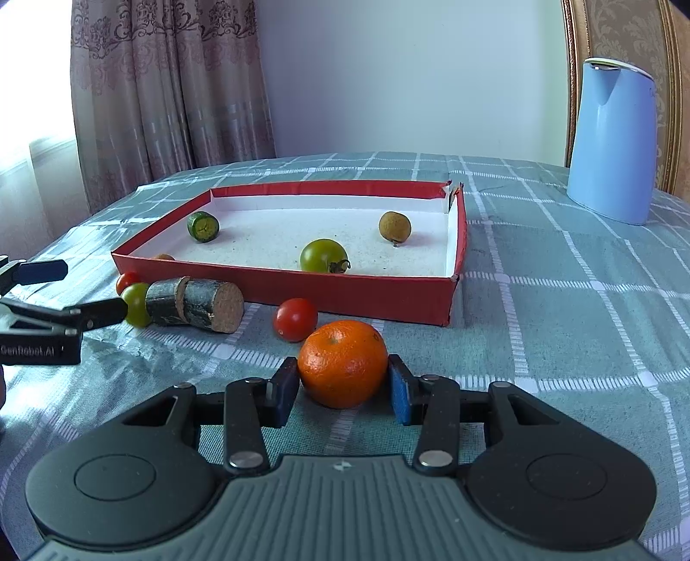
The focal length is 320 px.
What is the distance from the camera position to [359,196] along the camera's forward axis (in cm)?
35.9

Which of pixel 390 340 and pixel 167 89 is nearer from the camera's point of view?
pixel 390 340

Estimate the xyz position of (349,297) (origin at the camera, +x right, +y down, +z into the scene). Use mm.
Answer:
(5, 6, 200)

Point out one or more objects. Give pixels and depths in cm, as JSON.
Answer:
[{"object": "orange", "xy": [343, 363], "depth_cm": 12.3}, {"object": "red tomato", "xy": [294, 319], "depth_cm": 19.0}, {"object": "red box", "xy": [358, 291], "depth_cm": 19.6}, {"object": "curtain", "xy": [173, 86], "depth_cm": 88.0}]

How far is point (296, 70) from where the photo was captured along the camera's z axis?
3.726 feet

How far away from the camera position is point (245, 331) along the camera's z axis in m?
0.211

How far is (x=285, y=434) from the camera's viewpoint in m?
0.136

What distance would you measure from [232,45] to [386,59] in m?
0.664

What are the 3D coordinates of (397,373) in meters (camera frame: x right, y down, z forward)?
(0.021, 0.031, 0.114)

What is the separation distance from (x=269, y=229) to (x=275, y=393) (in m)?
0.271

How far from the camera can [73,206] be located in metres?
0.741

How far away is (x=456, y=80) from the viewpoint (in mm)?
892

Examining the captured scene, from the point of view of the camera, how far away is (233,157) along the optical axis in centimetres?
127.3

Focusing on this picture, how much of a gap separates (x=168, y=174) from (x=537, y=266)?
1.094 metres

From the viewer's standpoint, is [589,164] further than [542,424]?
Yes

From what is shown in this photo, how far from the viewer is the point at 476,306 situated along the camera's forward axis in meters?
0.209

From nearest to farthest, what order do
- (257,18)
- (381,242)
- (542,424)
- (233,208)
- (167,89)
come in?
(542,424) < (381,242) < (233,208) < (167,89) < (257,18)

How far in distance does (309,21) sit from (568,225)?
126.9 centimetres
